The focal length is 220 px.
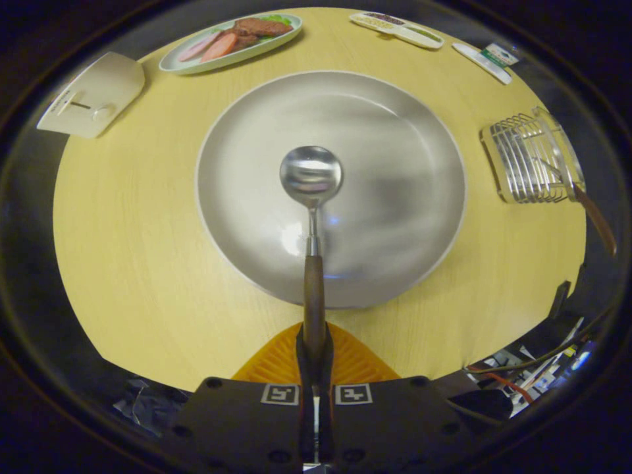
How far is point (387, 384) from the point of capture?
5.9 cm

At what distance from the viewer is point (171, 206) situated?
174mm

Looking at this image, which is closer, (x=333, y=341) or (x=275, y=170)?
(x=333, y=341)

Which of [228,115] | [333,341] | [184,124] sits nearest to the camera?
[333,341]

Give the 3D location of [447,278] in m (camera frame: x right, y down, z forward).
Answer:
(0.127, 0.044, 0.177)

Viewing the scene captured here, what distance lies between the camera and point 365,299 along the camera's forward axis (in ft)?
0.496

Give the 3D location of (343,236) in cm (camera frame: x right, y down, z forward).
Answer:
(2.2, 0.0, 16.9)

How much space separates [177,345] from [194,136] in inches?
10.51

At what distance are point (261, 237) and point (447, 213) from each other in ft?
0.501

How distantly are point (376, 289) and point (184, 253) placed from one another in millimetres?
176

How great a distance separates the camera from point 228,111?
133 mm

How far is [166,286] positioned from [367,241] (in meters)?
0.205

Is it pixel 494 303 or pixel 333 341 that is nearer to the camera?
pixel 333 341

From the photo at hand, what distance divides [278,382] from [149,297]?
20.7 cm

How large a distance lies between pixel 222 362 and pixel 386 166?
0.924 ft

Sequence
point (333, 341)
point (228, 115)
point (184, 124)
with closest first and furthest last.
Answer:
point (333, 341) < point (228, 115) < point (184, 124)

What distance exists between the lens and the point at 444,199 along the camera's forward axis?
0.155 m

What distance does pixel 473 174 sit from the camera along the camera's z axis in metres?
0.172

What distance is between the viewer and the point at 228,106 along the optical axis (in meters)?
0.131

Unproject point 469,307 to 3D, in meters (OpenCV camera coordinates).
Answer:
(0.168, 0.086, 0.180)

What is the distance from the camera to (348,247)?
169 mm

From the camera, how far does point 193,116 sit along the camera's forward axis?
0.167 meters
